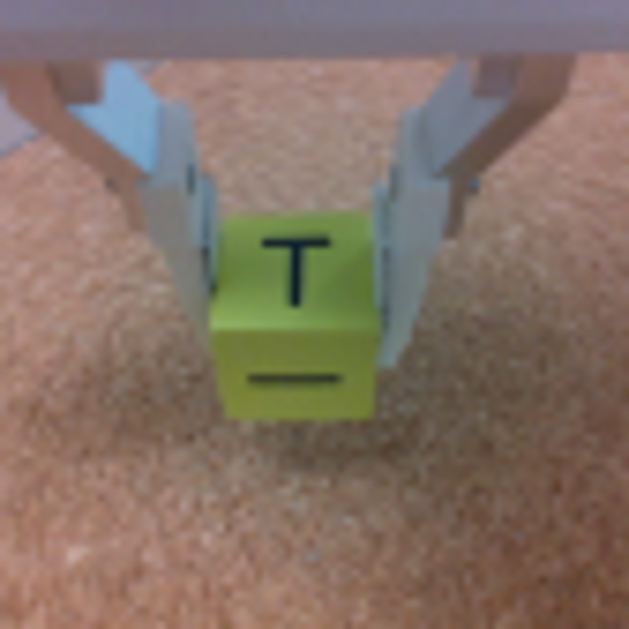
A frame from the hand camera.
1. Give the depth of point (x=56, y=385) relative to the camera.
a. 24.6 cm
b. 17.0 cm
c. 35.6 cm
a. 24.6 cm
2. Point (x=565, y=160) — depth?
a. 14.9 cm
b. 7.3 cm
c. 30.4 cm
c. 30.4 cm
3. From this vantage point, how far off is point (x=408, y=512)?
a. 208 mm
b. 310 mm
a. 208 mm
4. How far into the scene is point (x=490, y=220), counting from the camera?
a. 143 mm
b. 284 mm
b. 284 mm
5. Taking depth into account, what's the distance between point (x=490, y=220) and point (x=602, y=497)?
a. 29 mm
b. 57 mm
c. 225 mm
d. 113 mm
d. 113 mm
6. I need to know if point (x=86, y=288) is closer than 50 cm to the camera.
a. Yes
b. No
a. Yes
